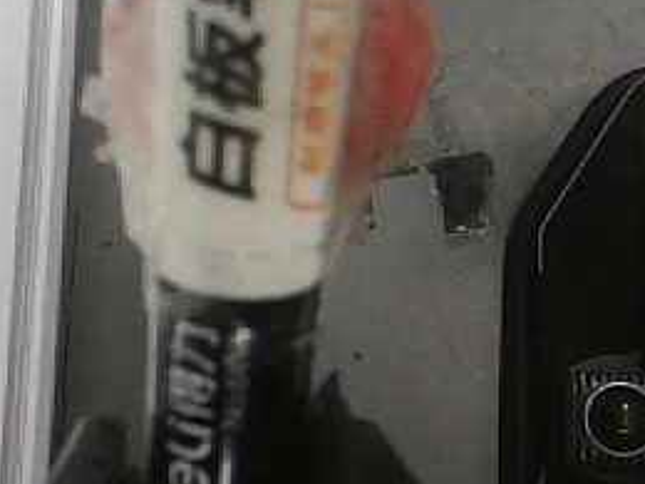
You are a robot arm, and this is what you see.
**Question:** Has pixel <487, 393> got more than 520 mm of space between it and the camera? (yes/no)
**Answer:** Yes

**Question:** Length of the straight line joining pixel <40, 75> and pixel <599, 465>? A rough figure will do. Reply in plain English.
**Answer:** A straight line from pixel <40, 75> to pixel <599, 465> would be 591 mm long.

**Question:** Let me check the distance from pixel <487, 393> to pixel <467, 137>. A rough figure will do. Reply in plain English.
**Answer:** From pixel <487, 393> to pixel <467, 137> it is 217 mm.

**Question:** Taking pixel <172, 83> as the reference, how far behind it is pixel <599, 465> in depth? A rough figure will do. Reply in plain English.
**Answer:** Along the optical axis, pixel <599, 465> lies beyond pixel <172, 83> by 754 mm.

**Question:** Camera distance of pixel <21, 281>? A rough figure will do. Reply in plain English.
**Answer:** From where the picture was taken, pixel <21, 281> is about 363 mm away.

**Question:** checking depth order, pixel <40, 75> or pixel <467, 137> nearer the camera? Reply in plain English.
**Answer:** In the comparison between pixel <40, 75> and pixel <467, 137>, the closer to the camera is pixel <40, 75>.

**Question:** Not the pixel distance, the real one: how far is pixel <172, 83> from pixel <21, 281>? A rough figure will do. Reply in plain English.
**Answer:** The actual distance between pixel <172, 83> and pixel <21, 281> is close to 276 mm.

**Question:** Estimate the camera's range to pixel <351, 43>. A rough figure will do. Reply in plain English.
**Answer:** Seen from the camera, pixel <351, 43> lies at a depth of 103 mm.

